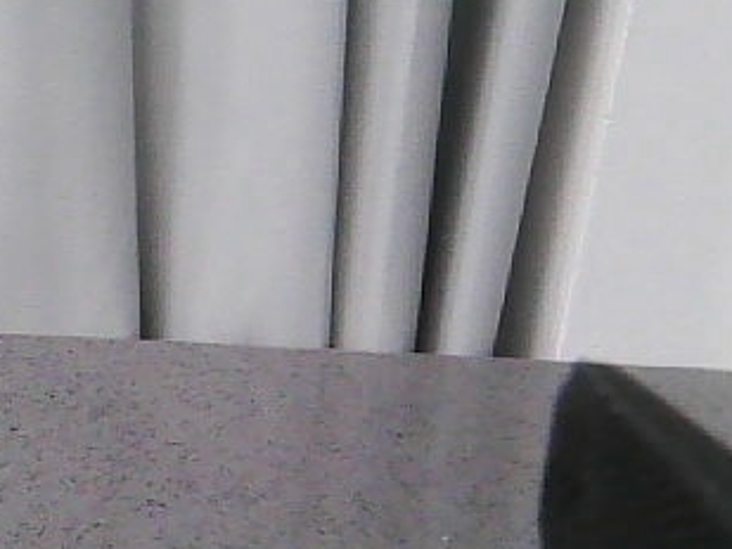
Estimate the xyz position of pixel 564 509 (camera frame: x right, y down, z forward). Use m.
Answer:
(0.019, 0.022, 0.118)

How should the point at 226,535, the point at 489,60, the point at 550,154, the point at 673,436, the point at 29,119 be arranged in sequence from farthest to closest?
the point at 550,154, the point at 489,60, the point at 29,119, the point at 226,535, the point at 673,436

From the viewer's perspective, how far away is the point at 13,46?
0.577 meters

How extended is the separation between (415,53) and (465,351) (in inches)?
7.45

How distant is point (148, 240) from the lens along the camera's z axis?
66.6 centimetres

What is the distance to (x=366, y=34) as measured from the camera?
61.6 centimetres

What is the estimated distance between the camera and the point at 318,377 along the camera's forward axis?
0.659m

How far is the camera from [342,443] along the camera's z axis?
1.985 feet

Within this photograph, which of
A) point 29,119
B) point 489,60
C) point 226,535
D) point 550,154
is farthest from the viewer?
point 550,154

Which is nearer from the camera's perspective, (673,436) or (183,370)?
(673,436)

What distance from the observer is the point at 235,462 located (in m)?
0.578

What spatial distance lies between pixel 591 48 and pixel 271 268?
0.214m

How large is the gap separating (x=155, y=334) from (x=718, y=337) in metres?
0.327

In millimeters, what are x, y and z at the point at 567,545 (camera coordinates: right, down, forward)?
(19, 25, 118)

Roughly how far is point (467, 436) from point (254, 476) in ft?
0.395

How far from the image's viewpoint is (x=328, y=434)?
612 mm

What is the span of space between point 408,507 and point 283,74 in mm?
228

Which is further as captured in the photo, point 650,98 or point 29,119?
point 650,98

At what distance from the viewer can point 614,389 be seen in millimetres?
112

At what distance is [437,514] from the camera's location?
0.567 meters

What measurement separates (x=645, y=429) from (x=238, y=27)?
53.1cm

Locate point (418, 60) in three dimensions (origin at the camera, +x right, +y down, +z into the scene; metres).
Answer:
(0.028, -0.114, 0.619)

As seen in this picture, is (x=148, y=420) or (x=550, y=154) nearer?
(x=148, y=420)
